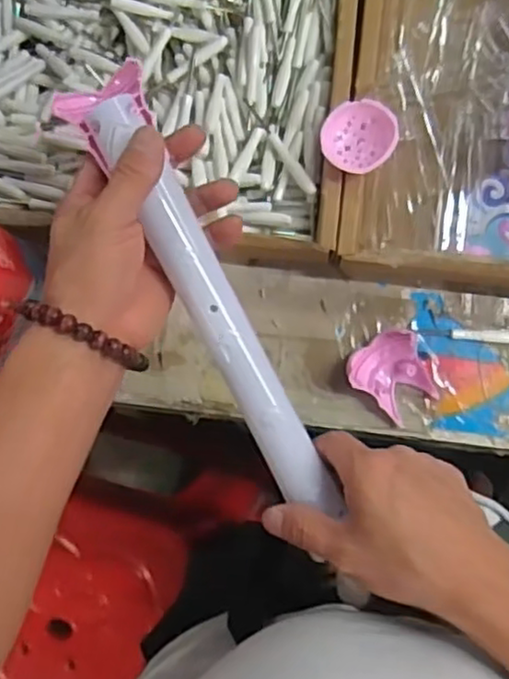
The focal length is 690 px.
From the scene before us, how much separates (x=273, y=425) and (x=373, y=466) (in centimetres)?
6.3

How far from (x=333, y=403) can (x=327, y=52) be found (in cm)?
25.6

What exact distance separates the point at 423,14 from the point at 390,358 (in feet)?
0.84

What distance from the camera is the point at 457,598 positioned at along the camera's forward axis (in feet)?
1.09

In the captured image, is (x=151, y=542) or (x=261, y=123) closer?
(x=261, y=123)

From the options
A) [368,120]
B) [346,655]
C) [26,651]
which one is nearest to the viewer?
[346,655]

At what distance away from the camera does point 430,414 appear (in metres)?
0.50

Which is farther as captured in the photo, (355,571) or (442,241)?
(442,241)

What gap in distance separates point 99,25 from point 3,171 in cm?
13.3

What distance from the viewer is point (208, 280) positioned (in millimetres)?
386

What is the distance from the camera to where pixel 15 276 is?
1.341 feet

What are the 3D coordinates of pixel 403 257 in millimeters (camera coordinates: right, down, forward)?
(101, -56, 459)

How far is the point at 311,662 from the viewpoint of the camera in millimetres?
333

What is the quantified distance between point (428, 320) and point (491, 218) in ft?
0.28

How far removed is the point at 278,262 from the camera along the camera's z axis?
50.2 centimetres

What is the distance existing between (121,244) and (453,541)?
22.5 cm

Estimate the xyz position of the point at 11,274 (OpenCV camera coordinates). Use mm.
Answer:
(-141, -38, 406)

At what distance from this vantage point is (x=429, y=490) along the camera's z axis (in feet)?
1.20

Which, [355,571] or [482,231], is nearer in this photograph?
[355,571]

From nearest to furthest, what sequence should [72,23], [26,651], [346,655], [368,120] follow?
[346,655] < [368,120] < [72,23] < [26,651]

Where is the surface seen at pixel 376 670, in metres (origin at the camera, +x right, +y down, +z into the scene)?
(0.056, 0.151, 0.322)

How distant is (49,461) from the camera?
0.34m

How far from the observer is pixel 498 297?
19.68 inches
